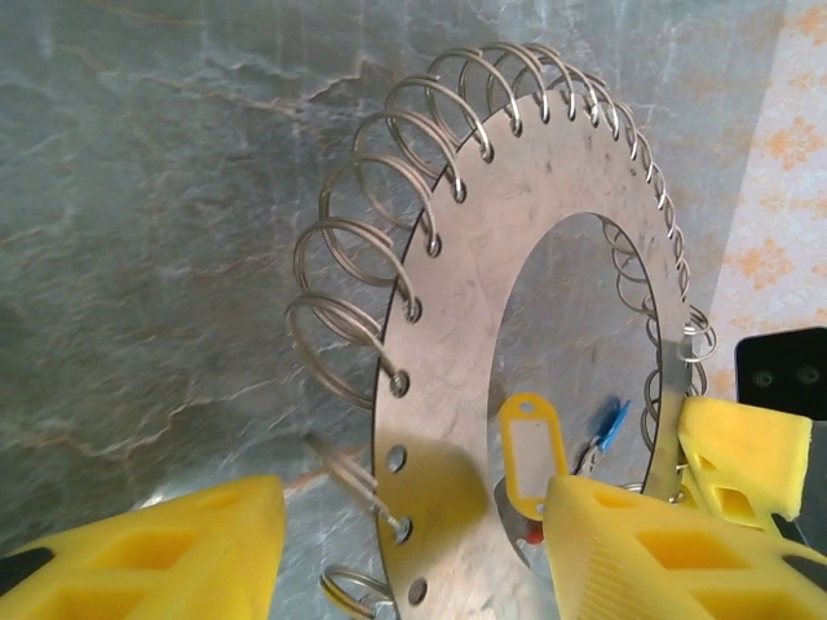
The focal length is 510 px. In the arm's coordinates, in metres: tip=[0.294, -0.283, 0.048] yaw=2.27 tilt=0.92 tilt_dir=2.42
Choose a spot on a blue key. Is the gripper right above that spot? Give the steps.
Blue key: pixel (614, 426)
Going straight down, the gripper lands at: (413, 499)
Error right in the image: about 0.235 m
Error up in the image: about -0.113 m (measured parallel to the ground, though from here the point appears above the landing spot)
Image right, in the arm's axes = (cos(yaw), sin(yaw)) = (cos(2.27), sin(2.27)) = (-0.644, 0.765)
Image up, in the arm's axes = (-sin(yaw), cos(yaw)) = (-0.765, -0.644)
Move = error right * image right + error up * image up = 0.235 * (-0.644, 0.765) + (-0.113) * (-0.765, -0.644) = (-0.065, 0.253) m
Goal = tip + move = (0.294, -0.283) + (-0.065, 0.253) = (0.229, -0.030) m
Distance to move = sqrt((-0.065)^2 + 0.253^2) = 0.261 m
Lined up (within 0.02 m)? 0.261 >= 0.02, so no
